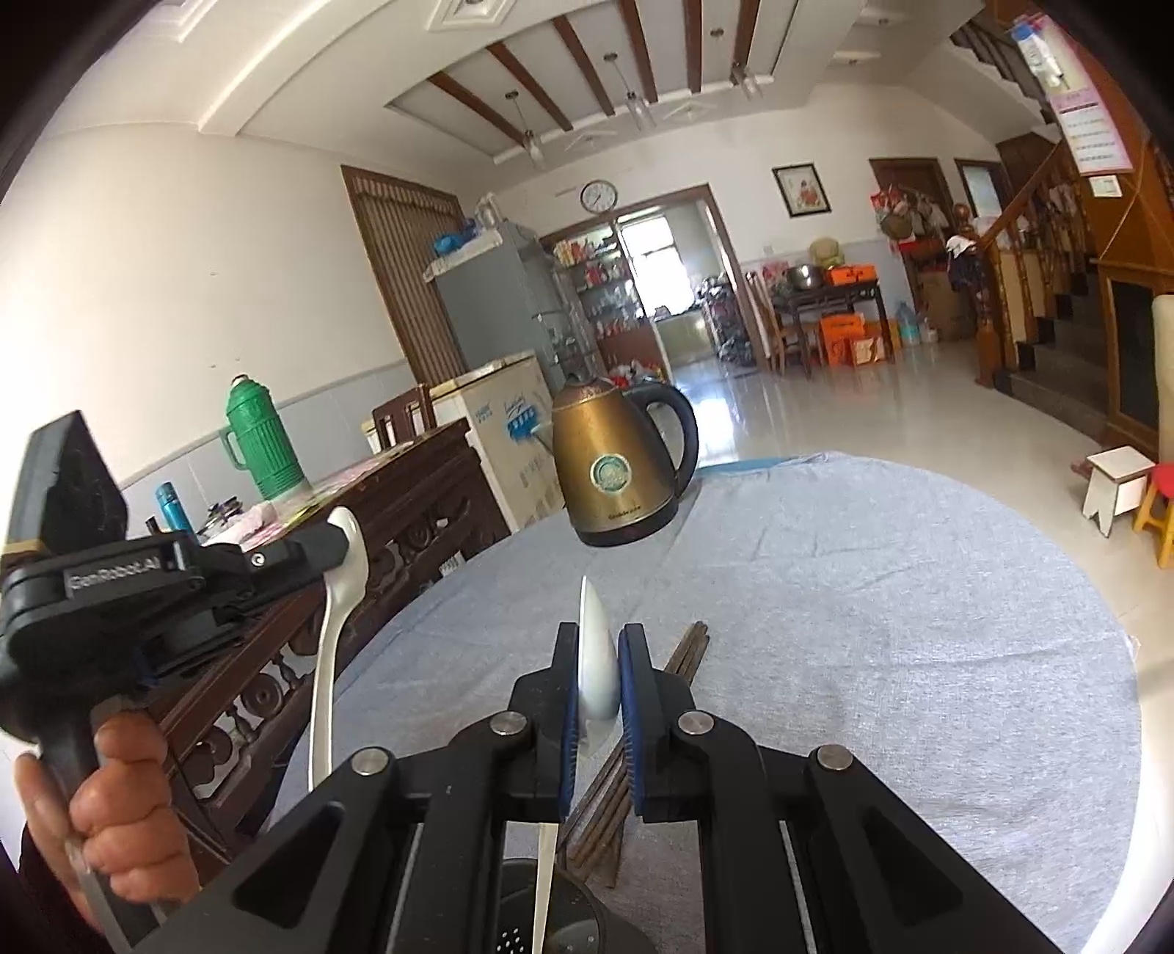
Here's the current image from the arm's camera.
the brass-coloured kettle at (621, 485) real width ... 0.210 metres
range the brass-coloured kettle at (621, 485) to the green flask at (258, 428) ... 0.844 metres
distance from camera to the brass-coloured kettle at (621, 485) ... 0.578 metres
